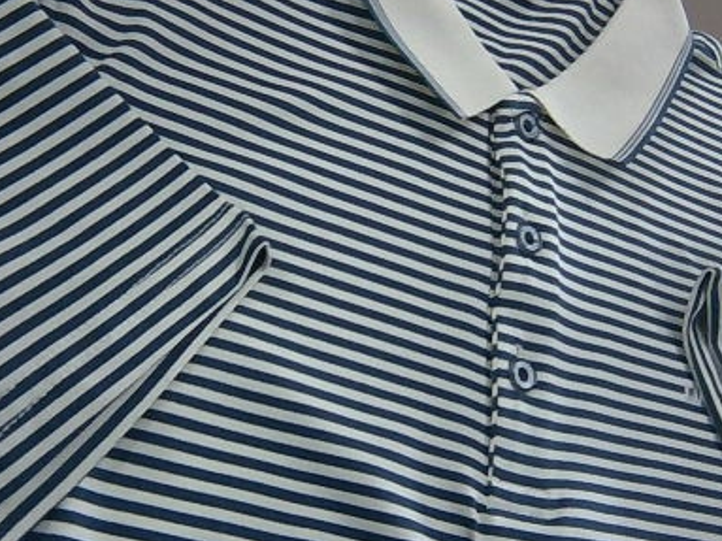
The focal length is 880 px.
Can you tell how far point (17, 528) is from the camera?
0.216 m
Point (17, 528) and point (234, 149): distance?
0.129 m
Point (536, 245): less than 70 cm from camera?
Yes
